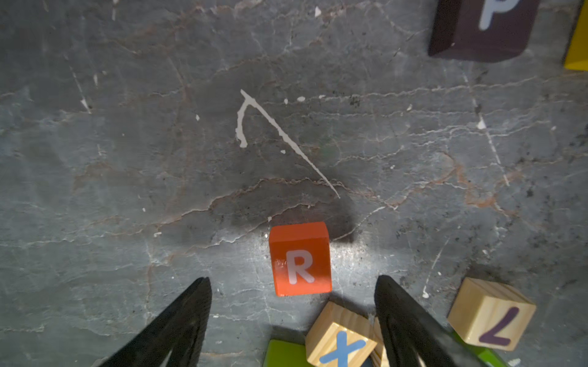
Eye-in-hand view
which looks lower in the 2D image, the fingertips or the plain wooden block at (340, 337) The plain wooden block at (340, 337).
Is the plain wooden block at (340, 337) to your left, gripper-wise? No.
